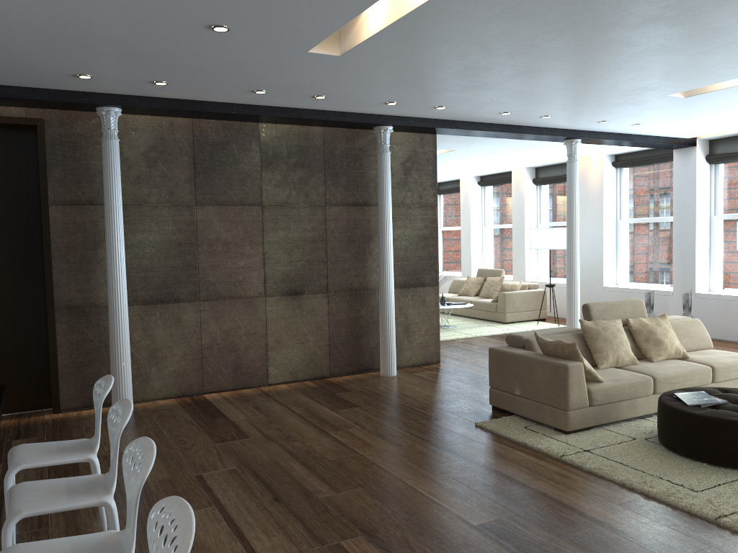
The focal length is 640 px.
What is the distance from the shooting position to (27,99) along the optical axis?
557 cm

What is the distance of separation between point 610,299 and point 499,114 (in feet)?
17.4

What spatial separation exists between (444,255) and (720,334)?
25.4ft

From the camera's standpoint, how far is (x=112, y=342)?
20.0ft

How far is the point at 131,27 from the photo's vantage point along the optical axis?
407cm

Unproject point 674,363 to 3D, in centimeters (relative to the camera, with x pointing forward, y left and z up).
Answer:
(595, -285, -81)

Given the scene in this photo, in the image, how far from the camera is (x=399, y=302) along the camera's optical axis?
7.85 metres

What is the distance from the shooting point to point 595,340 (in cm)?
583

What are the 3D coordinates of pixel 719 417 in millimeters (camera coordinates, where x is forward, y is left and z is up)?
(4300, -2359, -953)

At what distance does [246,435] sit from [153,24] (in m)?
3.21

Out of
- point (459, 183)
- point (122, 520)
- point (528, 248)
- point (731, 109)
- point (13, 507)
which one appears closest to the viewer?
point (13, 507)

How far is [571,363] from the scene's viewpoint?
5.06 metres

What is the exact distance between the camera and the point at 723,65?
5.37m

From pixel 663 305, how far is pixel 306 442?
7396mm

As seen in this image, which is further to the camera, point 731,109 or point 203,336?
point 731,109

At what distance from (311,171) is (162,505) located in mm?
5588

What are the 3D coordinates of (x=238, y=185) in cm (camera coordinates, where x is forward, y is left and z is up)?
(686, 140, 98)

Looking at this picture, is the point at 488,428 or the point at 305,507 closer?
the point at 305,507

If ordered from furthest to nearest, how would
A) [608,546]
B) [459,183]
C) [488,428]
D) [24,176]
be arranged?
[459,183], [24,176], [488,428], [608,546]

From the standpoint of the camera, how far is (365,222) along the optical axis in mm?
7590

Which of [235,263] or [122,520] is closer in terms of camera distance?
[122,520]

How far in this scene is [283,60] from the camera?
194 inches

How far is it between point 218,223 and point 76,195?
1.39 m
